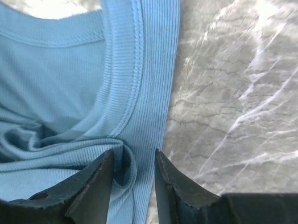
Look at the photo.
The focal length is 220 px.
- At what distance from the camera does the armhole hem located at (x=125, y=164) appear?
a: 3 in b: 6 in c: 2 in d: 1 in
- b
